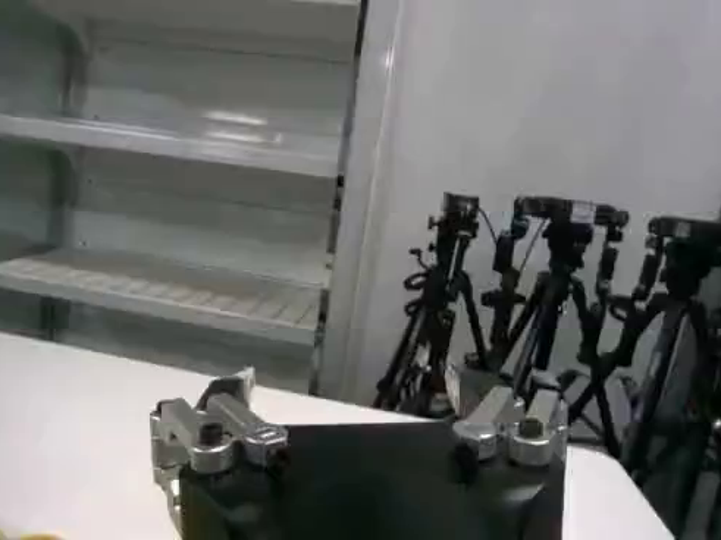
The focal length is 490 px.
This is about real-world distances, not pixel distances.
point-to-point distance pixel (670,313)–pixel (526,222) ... 39 cm
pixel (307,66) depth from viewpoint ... 136 cm
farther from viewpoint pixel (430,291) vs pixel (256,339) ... pixel (256,339)
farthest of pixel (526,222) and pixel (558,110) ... pixel (558,110)
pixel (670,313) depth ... 111 cm
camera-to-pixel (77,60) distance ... 140 cm
